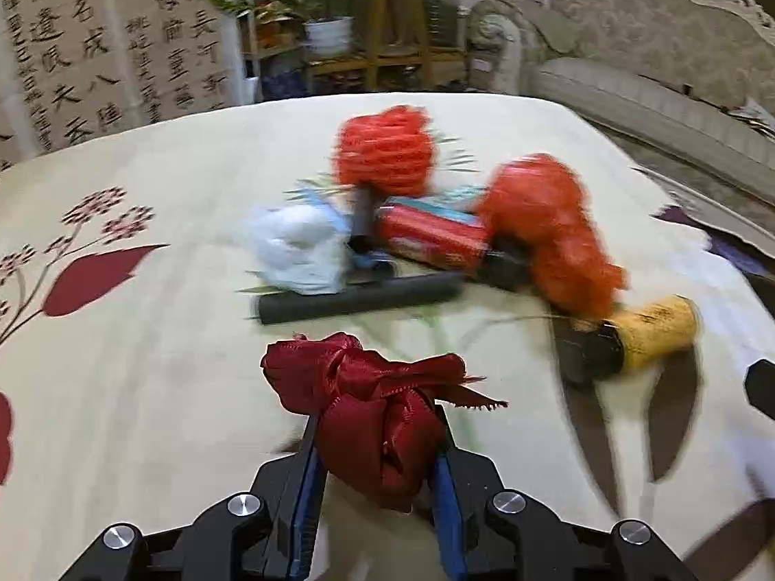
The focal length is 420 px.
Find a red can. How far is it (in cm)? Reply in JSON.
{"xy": [409, 232], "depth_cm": 19.1}
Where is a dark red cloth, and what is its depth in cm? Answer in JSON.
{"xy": [378, 433], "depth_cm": 9.8}
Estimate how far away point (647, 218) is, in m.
0.233
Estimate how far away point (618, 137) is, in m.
1.314
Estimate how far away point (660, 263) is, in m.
0.201
